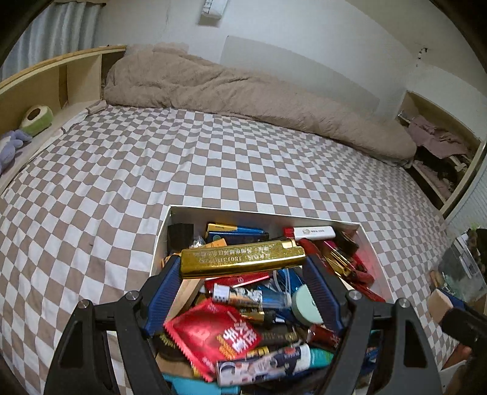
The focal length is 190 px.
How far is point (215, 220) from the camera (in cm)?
23.6
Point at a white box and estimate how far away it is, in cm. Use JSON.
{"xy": [273, 224], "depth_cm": 25.3}
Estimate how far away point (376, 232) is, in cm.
44.4
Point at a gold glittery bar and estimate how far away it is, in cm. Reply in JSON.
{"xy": [268, 255], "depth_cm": 11.0}
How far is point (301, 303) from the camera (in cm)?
16.6
